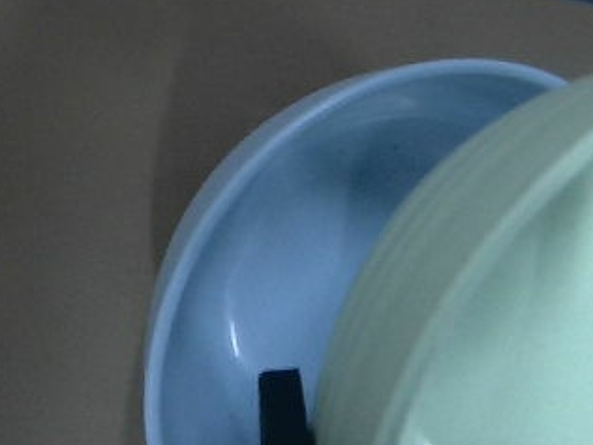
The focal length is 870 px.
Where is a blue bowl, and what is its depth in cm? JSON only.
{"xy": [271, 243], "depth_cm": 22.1}
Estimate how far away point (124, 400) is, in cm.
22.9
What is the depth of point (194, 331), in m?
0.212
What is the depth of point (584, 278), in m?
0.168
